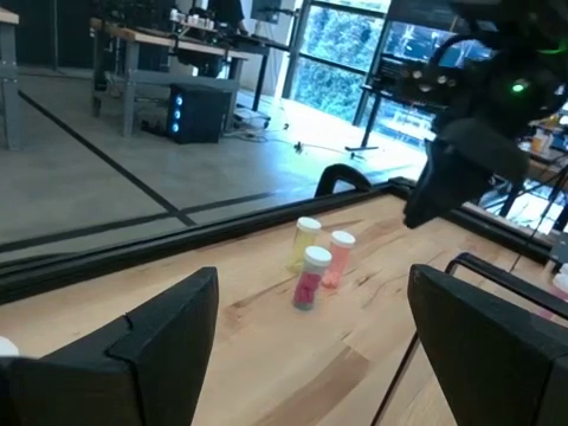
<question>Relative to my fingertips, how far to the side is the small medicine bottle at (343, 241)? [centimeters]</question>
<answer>right by 5.9 cm</answer>
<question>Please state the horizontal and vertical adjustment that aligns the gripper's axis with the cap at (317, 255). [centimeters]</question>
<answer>right by 2.7 cm, down by 10.5 cm</answer>
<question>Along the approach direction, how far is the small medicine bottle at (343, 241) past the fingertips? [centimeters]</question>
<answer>28.0 cm</answer>
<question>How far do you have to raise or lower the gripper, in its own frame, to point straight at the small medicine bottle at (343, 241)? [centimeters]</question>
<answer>down by 11.1 cm</answer>
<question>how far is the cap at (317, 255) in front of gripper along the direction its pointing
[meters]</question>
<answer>0.236 m</answer>
